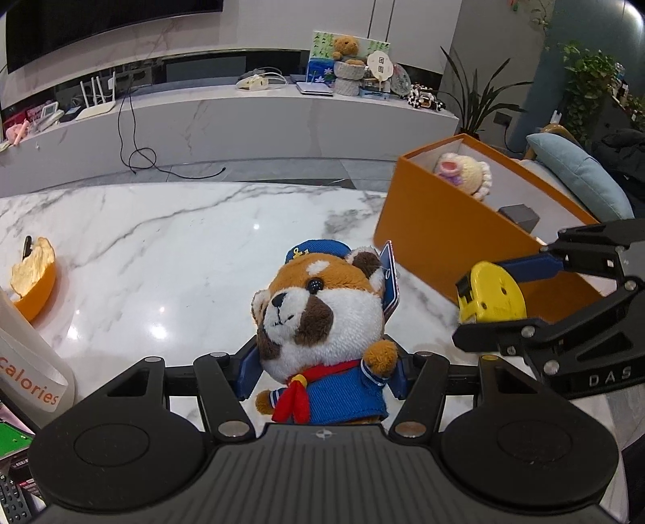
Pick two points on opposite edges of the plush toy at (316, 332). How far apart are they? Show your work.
Real size ≈ 5.4 cm
Endpoints: (256, 335), (383, 329)
Apparent size = sqrt((383 - 256)^2 + (335 - 329)^2) = 127 px
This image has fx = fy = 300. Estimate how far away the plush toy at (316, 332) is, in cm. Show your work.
Distance from the camera = focal length * real size / apparent size = 300 * 5.4 / 127 = 12.8 cm
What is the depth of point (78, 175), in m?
1.031
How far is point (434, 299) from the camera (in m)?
0.311
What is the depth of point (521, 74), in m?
1.373
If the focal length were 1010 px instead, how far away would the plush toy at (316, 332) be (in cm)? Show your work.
Distance from the camera = focal length * real size / apparent size = 1010 * 5.4 / 127 = 42.9 cm
